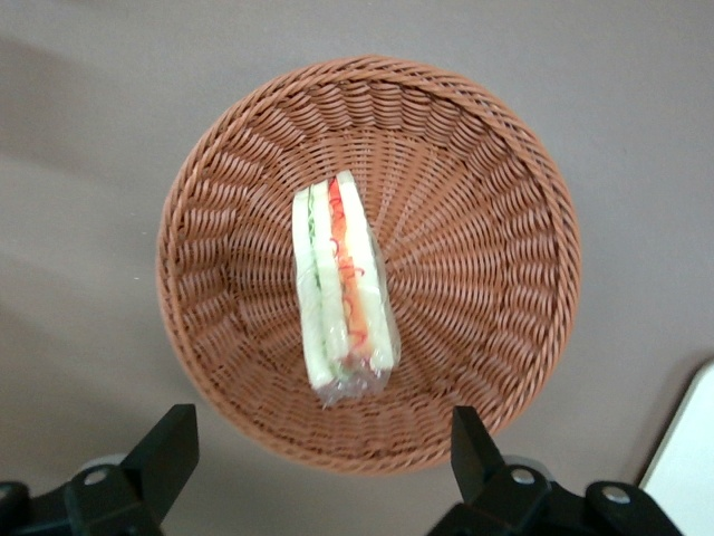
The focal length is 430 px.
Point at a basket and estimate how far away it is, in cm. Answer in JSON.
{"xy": [491, 222], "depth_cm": 33.3}
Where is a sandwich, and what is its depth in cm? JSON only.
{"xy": [339, 290], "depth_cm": 25.3}
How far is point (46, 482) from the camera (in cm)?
39.0
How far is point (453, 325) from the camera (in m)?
0.344
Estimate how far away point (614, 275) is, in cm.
34.9
